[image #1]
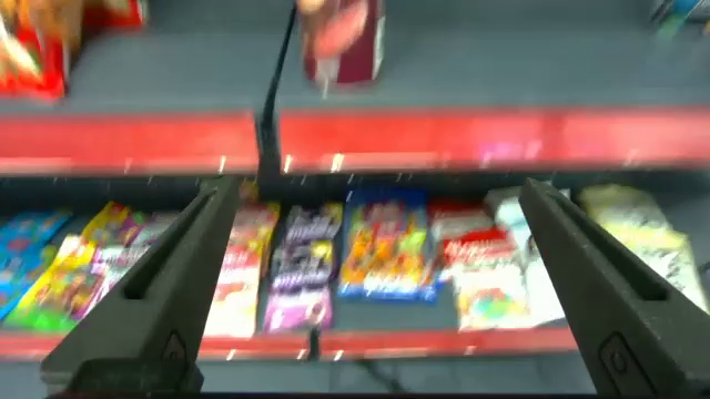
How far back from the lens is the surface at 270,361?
89.2 cm.
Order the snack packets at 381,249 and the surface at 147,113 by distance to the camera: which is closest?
The surface at 147,113.
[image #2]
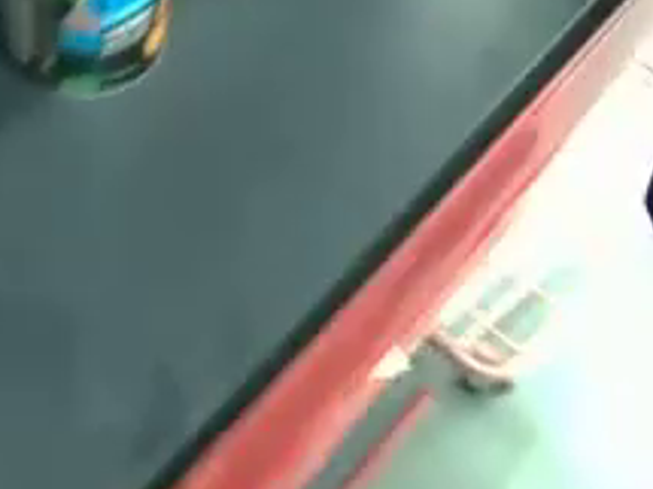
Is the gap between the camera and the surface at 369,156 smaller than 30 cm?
No.
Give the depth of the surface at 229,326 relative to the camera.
34.8 cm.
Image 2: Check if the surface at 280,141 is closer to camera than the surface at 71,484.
No.
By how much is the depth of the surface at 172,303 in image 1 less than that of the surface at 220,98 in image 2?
32.0 cm.
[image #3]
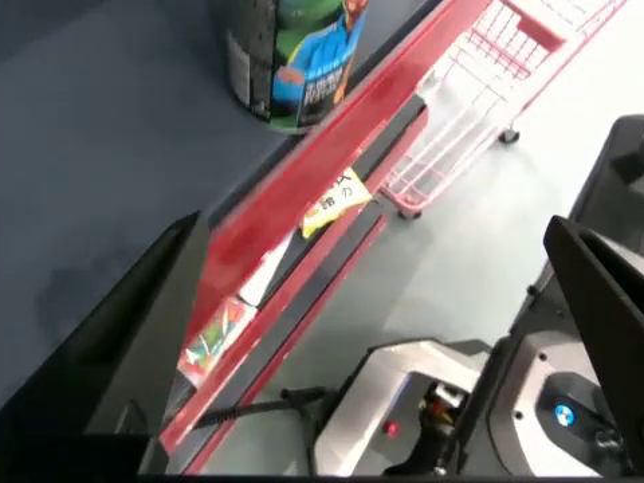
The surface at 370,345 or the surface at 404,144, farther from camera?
The surface at 370,345.
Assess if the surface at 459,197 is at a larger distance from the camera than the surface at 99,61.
Yes.
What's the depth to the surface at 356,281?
125.5 cm.
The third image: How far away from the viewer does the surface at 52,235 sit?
20.3 cm.
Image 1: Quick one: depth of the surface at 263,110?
26.9 cm.
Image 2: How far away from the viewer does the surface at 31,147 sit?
37.2 cm.
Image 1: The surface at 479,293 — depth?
58.5 cm.
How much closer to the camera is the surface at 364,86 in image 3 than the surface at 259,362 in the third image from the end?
62.4 cm.
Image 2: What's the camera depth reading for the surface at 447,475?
139.5 cm.
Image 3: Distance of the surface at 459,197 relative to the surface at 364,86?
123.1 cm.
